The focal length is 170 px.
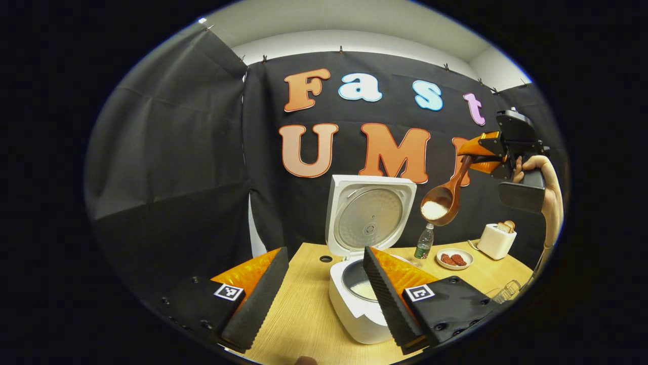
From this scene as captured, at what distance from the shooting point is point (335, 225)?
1.205 feet

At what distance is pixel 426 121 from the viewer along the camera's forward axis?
0.661 meters

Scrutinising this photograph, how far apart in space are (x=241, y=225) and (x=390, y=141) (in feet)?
3.140

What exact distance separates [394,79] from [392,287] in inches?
40.06

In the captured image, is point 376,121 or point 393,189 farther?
point 376,121

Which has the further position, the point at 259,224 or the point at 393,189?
the point at 259,224

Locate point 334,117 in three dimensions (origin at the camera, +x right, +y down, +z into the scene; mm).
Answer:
(64, -393, 769)

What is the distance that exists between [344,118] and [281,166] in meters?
0.464

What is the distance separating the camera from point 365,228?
0.392 metres

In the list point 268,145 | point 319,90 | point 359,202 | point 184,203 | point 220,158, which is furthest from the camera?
point 268,145

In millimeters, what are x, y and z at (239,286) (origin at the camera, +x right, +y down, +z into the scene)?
(-51, 71, 71)

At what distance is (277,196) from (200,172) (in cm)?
51.4

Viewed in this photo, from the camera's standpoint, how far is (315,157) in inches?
32.37

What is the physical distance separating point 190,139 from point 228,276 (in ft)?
2.196

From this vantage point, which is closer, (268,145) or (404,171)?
(404,171)

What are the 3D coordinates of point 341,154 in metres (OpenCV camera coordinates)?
(0.095, -0.173, 0.787)

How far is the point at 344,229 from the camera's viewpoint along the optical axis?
38.0cm

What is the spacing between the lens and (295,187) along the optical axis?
890mm

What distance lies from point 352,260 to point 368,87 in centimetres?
90.2

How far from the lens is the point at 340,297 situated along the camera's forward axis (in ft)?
0.820

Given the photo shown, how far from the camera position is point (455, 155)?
640 mm

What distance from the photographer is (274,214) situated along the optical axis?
3.222ft

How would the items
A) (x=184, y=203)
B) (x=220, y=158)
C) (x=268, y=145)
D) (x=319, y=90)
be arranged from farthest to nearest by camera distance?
(x=268, y=145)
(x=319, y=90)
(x=220, y=158)
(x=184, y=203)
